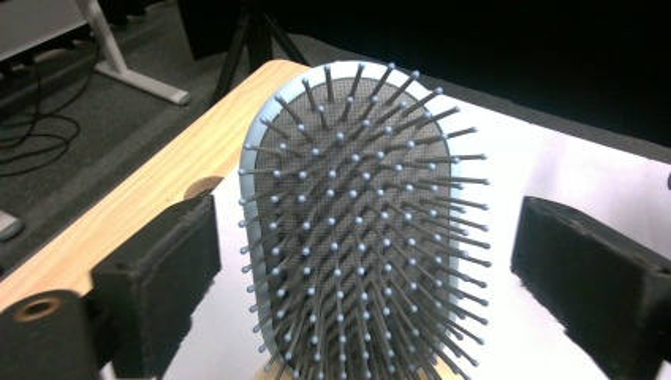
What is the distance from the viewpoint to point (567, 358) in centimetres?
23.9

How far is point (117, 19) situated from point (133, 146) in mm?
1025

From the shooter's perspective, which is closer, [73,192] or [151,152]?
[73,192]

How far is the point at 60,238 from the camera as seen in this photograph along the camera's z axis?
0.299 meters

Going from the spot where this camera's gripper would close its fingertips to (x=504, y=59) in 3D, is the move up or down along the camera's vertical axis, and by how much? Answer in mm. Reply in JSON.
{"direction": "up", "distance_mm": 282}

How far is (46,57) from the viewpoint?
5.351 feet

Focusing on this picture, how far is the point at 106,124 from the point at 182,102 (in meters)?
0.304

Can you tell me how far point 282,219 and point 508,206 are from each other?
290 mm

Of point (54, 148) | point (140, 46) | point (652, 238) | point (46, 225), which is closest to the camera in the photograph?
point (652, 238)

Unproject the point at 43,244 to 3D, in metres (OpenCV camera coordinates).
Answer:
(-0.873, 0.162, 1.018)

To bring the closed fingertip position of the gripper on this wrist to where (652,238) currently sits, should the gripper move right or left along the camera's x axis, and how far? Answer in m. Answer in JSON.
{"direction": "right", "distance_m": 0.276}

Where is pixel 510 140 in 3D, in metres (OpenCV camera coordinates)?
(0.196, -0.056, 0.383)

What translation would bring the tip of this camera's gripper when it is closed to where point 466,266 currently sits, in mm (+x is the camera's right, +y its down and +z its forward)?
(97, 55, 166)

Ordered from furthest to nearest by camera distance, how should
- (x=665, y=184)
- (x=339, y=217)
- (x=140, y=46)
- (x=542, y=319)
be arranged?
(x=140, y=46)
(x=665, y=184)
(x=542, y=319)
(x=339, y=217)

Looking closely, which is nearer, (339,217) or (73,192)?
(339,217)

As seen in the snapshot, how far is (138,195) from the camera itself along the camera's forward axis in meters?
0.331

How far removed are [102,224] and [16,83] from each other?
1748 millimetres

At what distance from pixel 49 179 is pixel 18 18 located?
1.914 feet

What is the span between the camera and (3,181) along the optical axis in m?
1.154

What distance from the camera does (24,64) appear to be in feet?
5.155

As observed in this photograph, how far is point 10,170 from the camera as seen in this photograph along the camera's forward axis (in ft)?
3.886

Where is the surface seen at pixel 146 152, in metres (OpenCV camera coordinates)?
(-0.714, -0.141, 1.289)

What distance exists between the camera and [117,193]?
1.093ft

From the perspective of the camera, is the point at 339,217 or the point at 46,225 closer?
the point at 339,217

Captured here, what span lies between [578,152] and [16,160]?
163.5 cm

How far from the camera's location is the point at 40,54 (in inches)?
64.33

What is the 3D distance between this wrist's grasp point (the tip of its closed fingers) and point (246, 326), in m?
0.169
